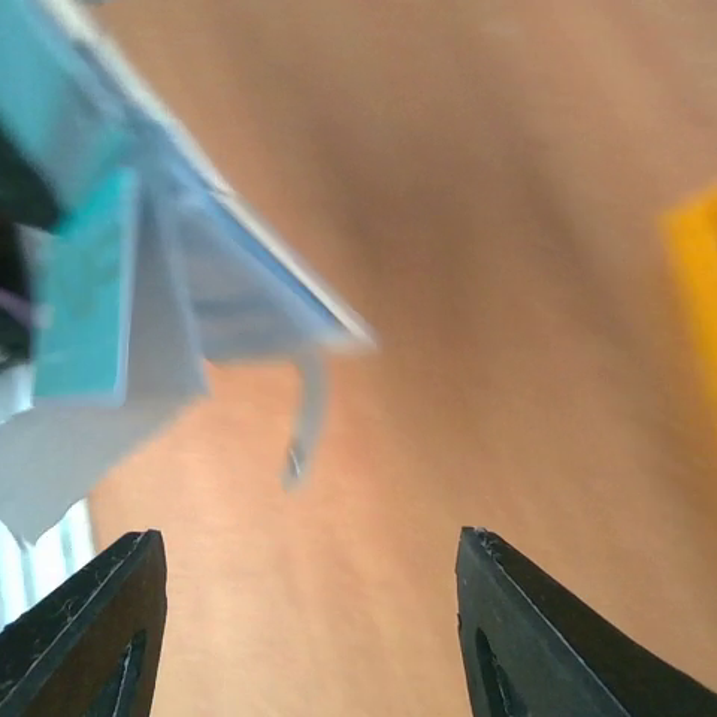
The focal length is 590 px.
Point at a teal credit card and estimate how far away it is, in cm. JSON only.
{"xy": [87, 265], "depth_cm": 16.3}
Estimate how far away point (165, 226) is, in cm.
14.4
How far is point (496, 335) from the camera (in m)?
0.374
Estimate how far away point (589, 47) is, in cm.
42.7
